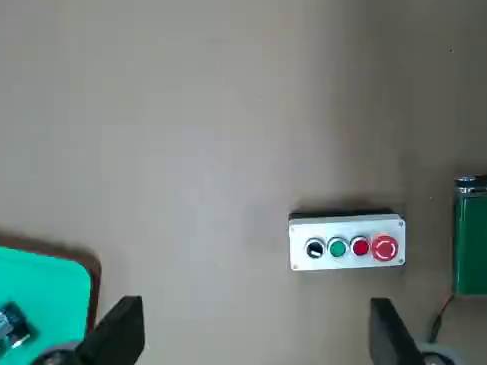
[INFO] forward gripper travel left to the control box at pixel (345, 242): 40cm
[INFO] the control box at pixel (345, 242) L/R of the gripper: right
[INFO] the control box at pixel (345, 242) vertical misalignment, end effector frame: 9cm down
